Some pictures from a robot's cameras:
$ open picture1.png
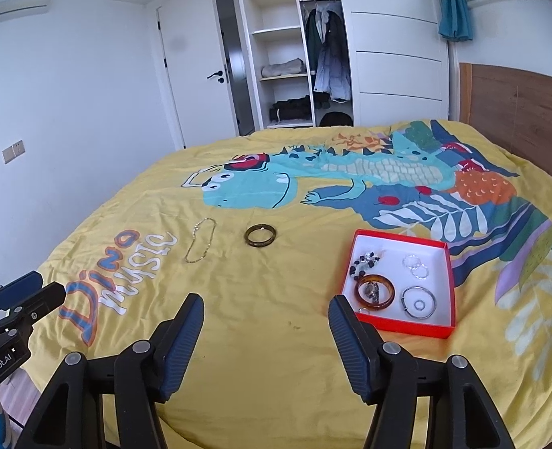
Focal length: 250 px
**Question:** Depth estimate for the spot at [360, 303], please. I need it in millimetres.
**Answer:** Estimated at 391 mm.

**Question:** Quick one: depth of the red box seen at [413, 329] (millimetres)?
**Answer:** About 313 mm from the camera.

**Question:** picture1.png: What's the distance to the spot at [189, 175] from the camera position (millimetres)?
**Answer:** 1012 mm.

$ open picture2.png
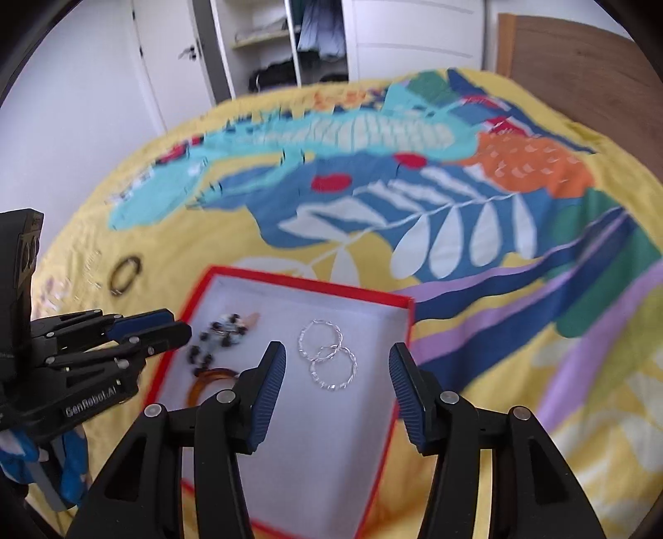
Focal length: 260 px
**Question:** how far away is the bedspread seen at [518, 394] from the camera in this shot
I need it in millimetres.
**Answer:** That's 157 mm.

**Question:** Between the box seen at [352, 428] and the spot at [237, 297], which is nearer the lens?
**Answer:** I'd say the box seen at [352, 428].

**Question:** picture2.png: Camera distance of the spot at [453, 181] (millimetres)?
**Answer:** Close to 333 mm.

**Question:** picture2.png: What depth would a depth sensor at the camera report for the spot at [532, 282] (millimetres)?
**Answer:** It's 210 mm away.

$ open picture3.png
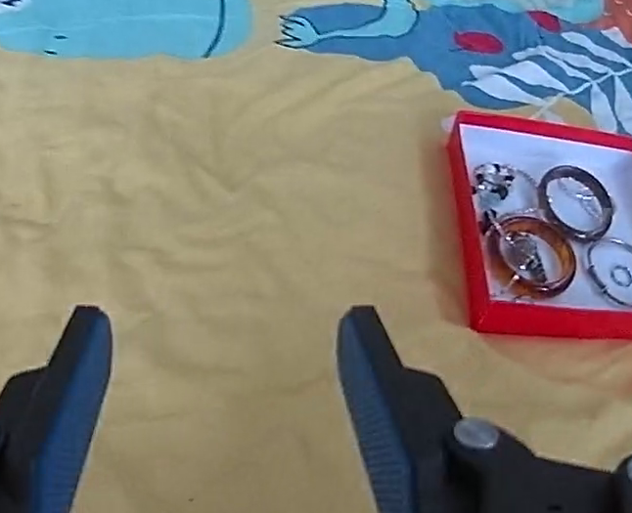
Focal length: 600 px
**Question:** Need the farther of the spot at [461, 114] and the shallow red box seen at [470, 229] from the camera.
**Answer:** The spot at [461, 114] is further away.

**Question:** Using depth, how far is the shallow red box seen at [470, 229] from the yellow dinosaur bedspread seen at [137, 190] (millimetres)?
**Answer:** Roughly 257 mm in a straight line.

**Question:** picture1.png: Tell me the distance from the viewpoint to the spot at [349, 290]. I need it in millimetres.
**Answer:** Looks like 419 mm.

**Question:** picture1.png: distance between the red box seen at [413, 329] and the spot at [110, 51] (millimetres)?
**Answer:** Just about 2559 mm.

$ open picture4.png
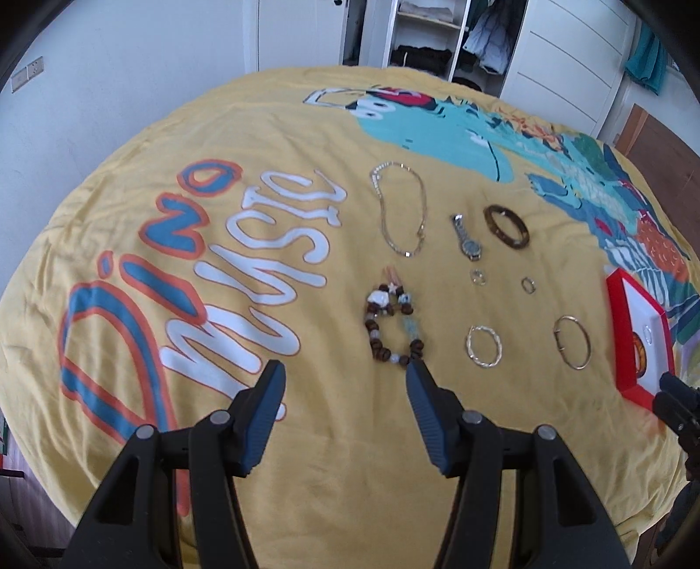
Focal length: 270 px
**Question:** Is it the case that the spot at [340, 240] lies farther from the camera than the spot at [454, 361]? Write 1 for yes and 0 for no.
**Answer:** 1

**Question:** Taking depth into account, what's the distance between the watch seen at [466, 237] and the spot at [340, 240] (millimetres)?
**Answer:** They're about 153 mm apart.

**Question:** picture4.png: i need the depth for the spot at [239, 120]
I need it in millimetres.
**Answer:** Estimated at 416 mm.

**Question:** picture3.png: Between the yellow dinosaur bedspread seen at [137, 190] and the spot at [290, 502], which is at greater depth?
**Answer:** Farther: the yellow dinosaur bedspread seen at [137, 190]

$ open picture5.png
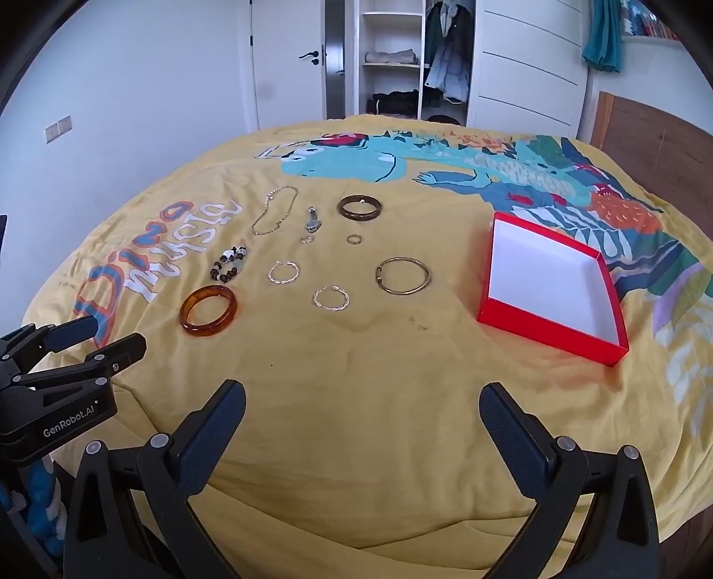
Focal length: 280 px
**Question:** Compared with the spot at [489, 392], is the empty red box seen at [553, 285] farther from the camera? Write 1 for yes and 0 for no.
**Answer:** 1

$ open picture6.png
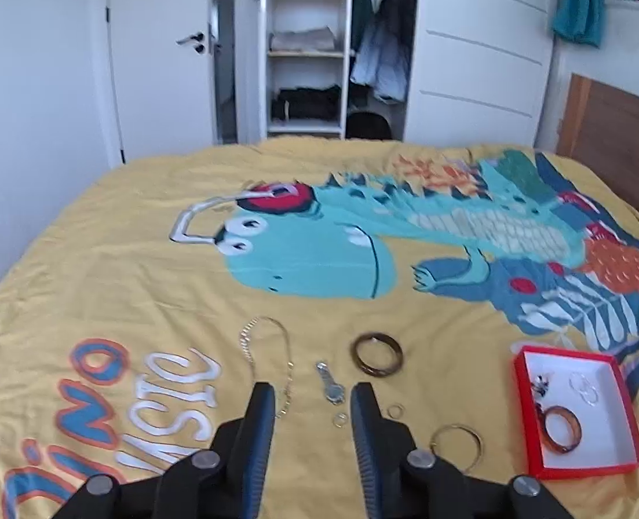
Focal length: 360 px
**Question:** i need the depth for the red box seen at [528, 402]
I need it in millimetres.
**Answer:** 393 mm from the camera.

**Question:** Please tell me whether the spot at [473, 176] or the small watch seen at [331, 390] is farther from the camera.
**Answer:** Looks like the spot at [473, 176].

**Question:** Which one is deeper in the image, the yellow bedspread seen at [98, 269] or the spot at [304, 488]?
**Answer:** The yellow bedspread seen at [98, 269], it's more distant.

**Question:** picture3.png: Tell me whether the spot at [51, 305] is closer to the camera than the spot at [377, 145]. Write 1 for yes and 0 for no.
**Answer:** 1

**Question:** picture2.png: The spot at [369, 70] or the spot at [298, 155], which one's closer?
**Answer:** The spot at [298, 155], it seems.

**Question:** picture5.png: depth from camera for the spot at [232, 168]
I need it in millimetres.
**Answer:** Somewhere near 643 mm.

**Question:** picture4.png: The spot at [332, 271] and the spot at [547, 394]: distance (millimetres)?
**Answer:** It's about 241 mm.

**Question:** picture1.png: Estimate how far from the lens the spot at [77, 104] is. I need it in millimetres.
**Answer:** The depth is 1210 mm.

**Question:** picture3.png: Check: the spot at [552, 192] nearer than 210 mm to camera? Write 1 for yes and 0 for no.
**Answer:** 0

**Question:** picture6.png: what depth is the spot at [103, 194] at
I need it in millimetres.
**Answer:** Roughly 963 mm.

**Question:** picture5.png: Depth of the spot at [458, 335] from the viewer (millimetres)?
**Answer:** Estimated at 265 mm.

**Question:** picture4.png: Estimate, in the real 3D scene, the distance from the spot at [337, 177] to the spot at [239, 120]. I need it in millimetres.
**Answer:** Around 291 mm.

